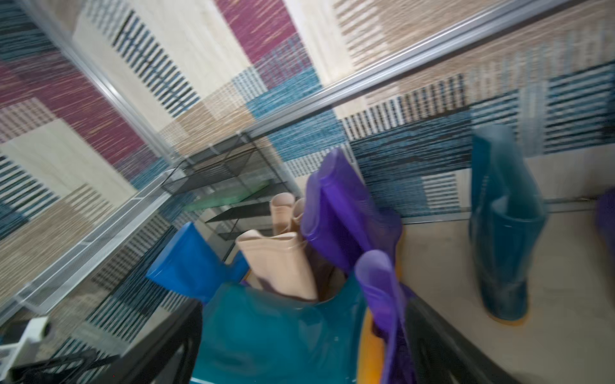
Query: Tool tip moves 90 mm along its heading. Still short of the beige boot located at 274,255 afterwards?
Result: Yes.
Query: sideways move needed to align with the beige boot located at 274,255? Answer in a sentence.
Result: Taken left-right from the claw, the beige boot located at 274,255 is located 50 mm to the left.
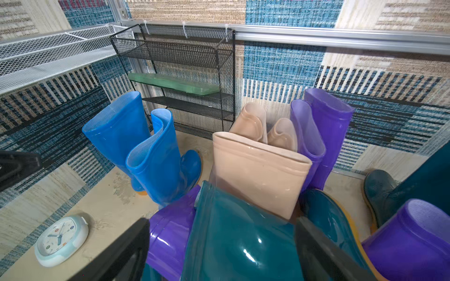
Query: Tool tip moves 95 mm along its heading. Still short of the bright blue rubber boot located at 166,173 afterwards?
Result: Yes.
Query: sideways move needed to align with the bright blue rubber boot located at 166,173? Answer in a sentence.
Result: Taken left-right from the claw, the bright blue rubber boot located at 166,173 is located 130 mm to the left.
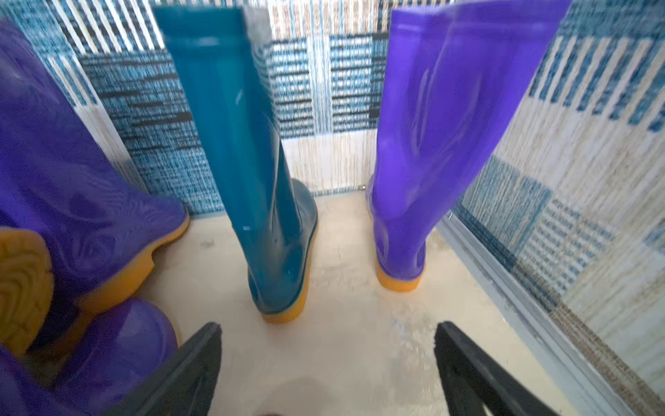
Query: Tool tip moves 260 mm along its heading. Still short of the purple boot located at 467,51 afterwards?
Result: No.
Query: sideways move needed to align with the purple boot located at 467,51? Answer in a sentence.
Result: Taken left-right from the claw, the purple boot located at 467,51 is located 98 mm to the right.
